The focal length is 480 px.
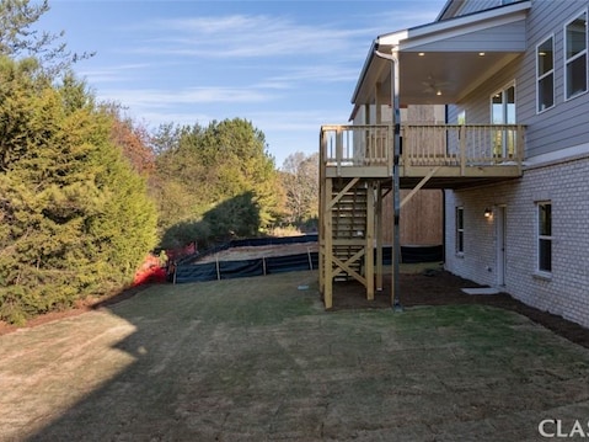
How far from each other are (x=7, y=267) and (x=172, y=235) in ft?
40.2

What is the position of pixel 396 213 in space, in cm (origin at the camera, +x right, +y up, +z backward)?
(197, 14, -920)

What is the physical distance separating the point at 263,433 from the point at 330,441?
23.0 inches

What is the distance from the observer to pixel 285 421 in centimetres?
427

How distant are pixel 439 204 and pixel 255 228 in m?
16.4

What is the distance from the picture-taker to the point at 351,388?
16.6 ft

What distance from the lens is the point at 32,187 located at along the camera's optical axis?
9.73 metres

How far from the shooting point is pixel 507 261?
1031 cm

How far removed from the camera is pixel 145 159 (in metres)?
32.9

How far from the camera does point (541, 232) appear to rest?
8.81 m

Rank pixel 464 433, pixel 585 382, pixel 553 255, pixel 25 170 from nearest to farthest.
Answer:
pixel 464 433 < pixel 585 382 < pixel 553 255 < pixel 25 170

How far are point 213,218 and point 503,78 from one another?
1959 cm

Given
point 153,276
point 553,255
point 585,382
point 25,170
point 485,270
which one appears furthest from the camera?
point 153,276

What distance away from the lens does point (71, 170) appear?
34.9ft

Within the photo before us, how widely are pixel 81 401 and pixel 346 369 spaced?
294 cm

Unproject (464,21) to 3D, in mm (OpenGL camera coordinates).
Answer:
(3324, 3901, -9307)

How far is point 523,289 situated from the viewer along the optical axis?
31.0 ft

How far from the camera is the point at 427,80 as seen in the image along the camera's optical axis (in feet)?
39.2

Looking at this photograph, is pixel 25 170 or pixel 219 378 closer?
pixel 219 378

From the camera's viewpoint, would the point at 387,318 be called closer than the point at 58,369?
No

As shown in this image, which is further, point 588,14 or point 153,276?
point 153,276

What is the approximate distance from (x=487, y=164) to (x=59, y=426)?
858cm

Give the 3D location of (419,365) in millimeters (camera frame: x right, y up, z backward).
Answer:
(1516, -1738, -5744)
